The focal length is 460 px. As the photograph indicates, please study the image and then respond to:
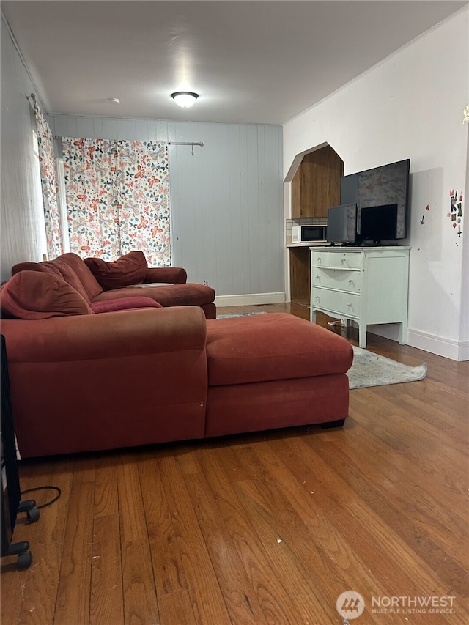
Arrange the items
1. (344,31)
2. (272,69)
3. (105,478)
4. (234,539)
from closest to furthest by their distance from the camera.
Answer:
(234,539) < (105,478) < (344,31) < (272,69)

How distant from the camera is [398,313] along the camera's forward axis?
389cm

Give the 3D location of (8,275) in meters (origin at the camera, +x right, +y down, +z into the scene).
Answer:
(-1.40, -0.23, 2.83)

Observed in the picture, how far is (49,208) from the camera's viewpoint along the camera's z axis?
429cm

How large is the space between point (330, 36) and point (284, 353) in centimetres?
268

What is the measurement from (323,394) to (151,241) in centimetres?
422

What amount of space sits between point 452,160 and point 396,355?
1493mm

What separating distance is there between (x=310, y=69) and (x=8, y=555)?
14.0ft

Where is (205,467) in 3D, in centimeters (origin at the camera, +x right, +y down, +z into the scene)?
(-12, 65, 191)

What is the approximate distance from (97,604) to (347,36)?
384 centimetres

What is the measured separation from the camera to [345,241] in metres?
4.37

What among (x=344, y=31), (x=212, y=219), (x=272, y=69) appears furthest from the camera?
(x=212, y=219)

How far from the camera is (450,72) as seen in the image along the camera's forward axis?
10.7 ft

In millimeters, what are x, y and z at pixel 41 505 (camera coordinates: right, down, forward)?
(-696, 698, 1649)

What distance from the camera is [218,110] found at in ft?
17.9

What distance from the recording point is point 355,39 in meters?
3.52

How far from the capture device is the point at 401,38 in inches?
139

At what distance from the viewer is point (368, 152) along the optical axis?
4.29 metres

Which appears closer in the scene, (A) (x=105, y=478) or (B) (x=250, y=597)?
(B) (x=250, y=597)

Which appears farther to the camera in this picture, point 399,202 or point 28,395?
point 399,202

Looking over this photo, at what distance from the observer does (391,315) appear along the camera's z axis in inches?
153

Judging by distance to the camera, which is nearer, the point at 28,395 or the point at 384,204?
the point at 28,395

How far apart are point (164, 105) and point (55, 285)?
3898 mm
